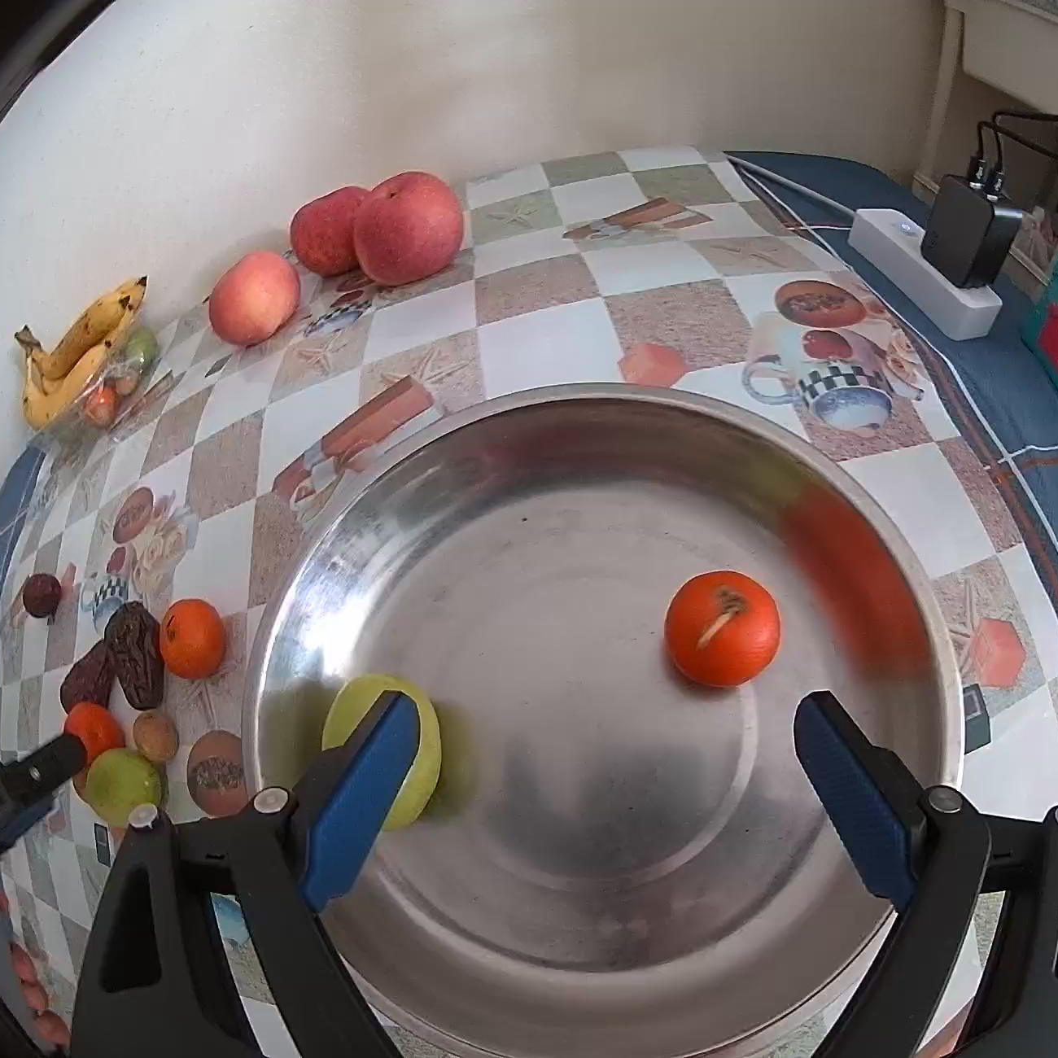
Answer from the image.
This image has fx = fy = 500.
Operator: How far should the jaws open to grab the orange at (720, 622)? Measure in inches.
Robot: 1.4 inches or so.
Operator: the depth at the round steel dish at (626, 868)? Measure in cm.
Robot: It's about 13.8 centimeters away.
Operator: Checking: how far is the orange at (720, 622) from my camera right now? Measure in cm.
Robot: Close to 13.9 centimeters.
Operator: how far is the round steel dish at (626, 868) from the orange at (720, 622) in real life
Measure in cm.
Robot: Looks like 8.5 centimeters.
